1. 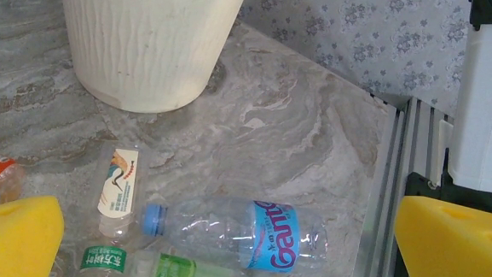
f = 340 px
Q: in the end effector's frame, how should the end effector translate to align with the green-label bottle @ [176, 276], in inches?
1.8 left / 8.4 down
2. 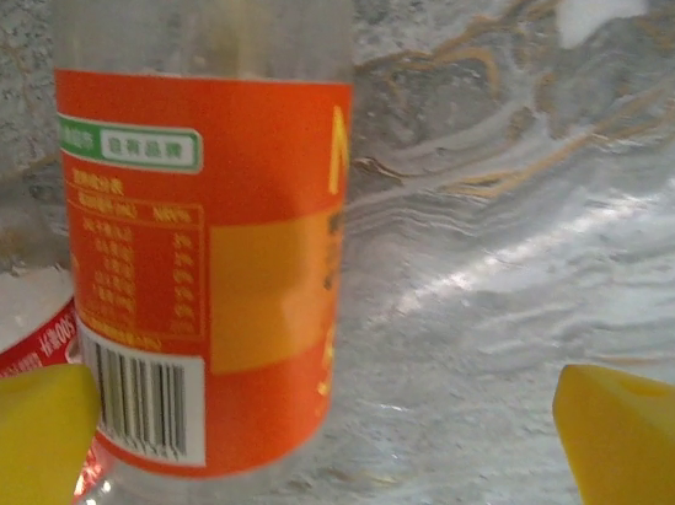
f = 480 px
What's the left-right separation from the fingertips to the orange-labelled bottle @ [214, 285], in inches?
0.7 left
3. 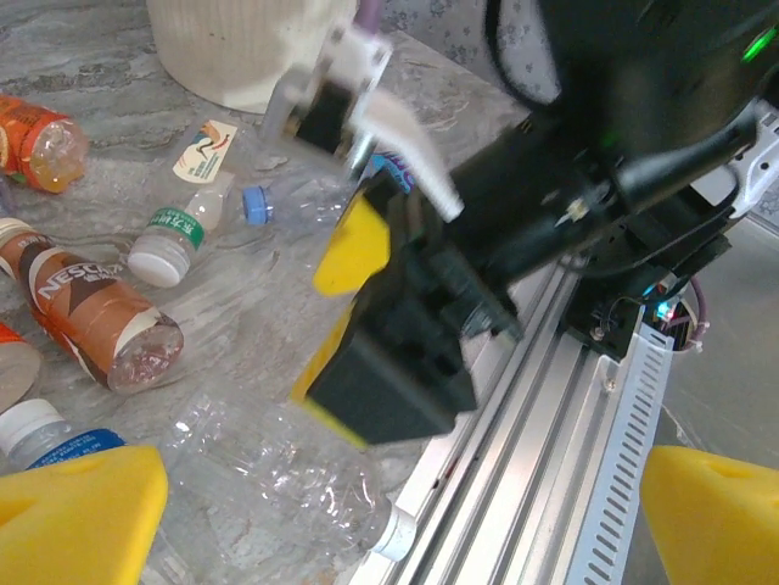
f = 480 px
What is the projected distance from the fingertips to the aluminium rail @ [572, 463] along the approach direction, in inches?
8.8
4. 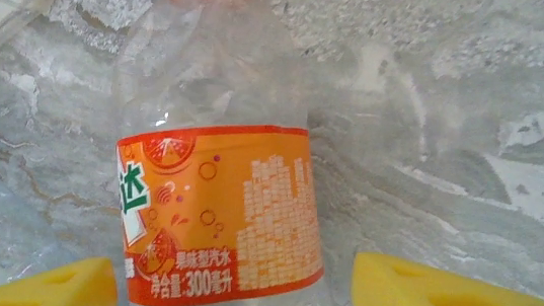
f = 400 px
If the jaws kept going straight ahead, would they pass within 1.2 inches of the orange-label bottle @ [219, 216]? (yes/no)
yes
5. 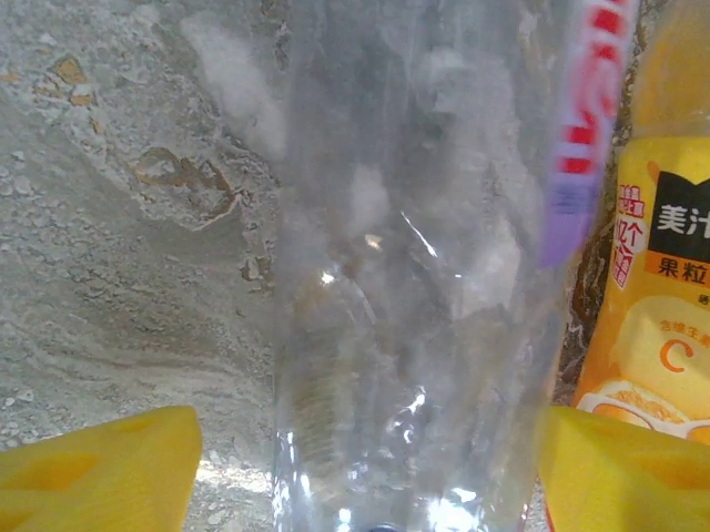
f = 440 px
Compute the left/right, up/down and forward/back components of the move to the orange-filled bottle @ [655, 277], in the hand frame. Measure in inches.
2.7 right / 1.0 up / 0.9 forward
